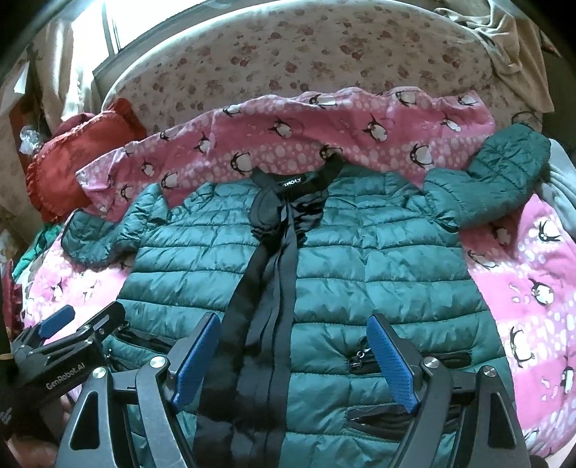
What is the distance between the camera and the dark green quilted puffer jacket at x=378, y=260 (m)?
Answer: 0.217 m from the camera.
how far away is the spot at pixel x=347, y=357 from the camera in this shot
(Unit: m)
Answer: Its depth is about 0.150 m.
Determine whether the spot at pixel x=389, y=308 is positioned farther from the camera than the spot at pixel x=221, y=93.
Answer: no
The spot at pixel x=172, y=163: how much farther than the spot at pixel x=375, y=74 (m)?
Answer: Around 0.100 m deeper.
